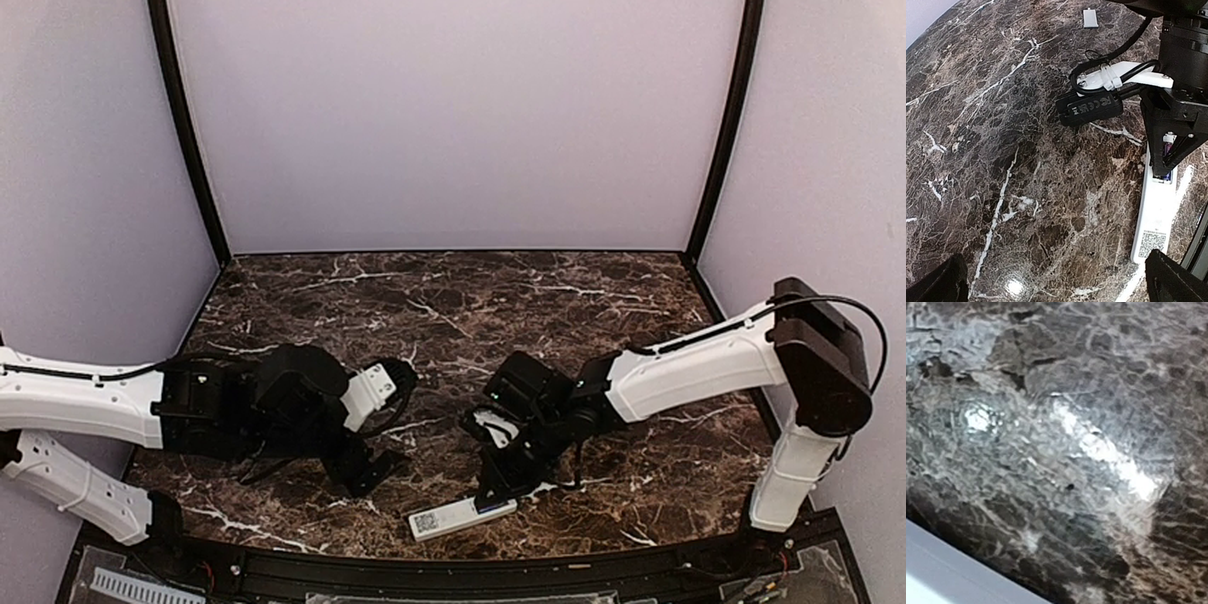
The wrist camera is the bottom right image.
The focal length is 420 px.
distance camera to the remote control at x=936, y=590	0.095 metres
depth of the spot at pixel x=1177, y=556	0.086 metres
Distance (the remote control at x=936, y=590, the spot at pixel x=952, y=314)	0.068 metres
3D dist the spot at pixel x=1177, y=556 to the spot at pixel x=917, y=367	0.080 metres
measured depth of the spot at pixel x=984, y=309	0.092 metres
